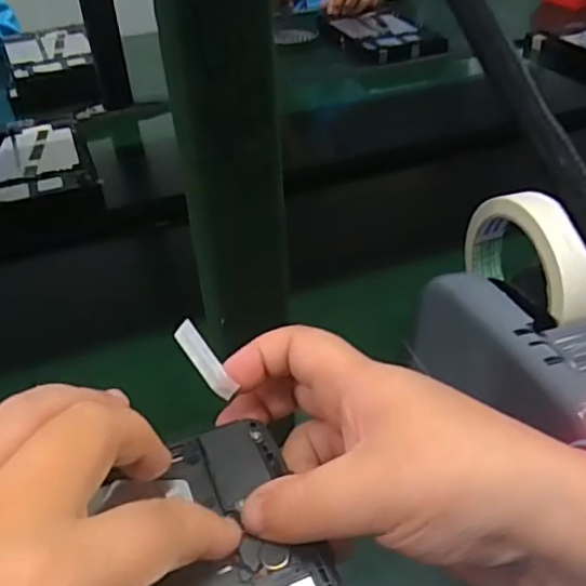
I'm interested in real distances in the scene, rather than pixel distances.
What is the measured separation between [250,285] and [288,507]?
0.144 meters

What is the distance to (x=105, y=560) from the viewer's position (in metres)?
0.149

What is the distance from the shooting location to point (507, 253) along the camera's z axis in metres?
0.408

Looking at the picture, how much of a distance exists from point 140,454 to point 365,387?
7.7 cm

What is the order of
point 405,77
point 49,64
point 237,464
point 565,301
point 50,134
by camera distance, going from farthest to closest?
point 405,77
point 49,64
point 50,134
point 565,301
point 237,464

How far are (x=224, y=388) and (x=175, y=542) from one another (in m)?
0.075

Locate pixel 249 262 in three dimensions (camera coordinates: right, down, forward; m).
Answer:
(-0.022, -0.016, 0.309)

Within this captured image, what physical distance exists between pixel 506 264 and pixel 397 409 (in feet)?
0.828

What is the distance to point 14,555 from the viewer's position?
0.140m

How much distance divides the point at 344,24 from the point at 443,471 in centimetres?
116.0

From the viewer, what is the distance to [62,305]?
766mm

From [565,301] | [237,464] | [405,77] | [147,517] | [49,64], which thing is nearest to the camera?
[147,517]

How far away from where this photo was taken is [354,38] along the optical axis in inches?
43.62

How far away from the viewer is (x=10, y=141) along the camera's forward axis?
82.5cm

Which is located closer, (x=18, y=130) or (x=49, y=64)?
(x=18, y=130)

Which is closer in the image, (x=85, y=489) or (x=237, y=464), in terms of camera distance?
(x=85, y=489)

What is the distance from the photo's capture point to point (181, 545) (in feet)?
0.555

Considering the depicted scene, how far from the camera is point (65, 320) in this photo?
0.772m

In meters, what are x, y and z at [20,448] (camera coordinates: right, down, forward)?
(-0.074, 0.042, 0.166)

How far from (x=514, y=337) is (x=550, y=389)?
34 mm

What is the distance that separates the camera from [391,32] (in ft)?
3.615

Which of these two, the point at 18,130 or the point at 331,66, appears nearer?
the point at 18,130

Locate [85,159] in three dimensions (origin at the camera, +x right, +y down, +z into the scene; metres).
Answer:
(-0.259, -0.167, 0.765)
